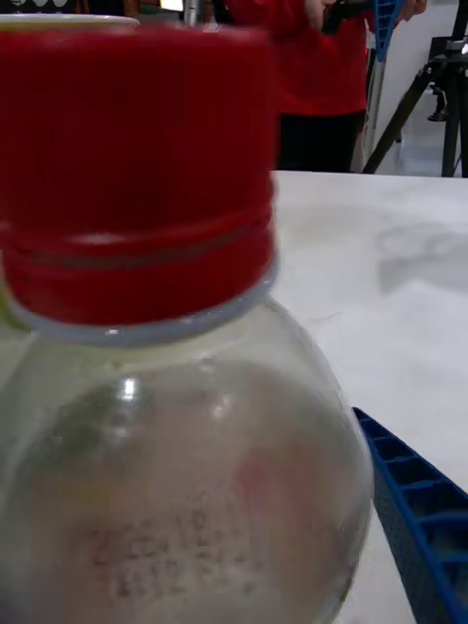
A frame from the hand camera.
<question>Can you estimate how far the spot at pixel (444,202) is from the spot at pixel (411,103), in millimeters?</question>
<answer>713 millimeters.</answer>
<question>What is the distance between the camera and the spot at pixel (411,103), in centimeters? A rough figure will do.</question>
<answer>110 centimeters.</answer>
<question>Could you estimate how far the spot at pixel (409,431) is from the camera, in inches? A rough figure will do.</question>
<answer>10 inches.</answer>
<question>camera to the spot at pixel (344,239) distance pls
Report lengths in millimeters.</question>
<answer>482 millimeters.</answer>
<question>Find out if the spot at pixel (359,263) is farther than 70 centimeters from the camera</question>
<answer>No.</answer>
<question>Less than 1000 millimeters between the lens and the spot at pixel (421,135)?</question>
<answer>No.</answer>
